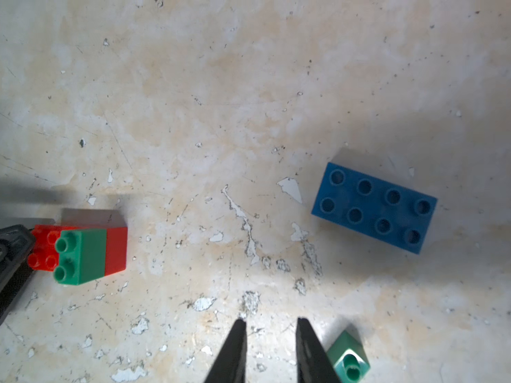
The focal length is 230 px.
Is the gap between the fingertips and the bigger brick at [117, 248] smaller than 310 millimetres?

yes

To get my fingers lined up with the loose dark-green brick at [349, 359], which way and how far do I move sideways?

right: 48 millimetres

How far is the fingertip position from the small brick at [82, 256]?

125 millimetres

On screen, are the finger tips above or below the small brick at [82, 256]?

below

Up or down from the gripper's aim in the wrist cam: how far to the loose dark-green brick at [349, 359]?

down: 49 millimetres

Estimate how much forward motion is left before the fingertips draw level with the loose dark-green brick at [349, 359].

19 millimetres

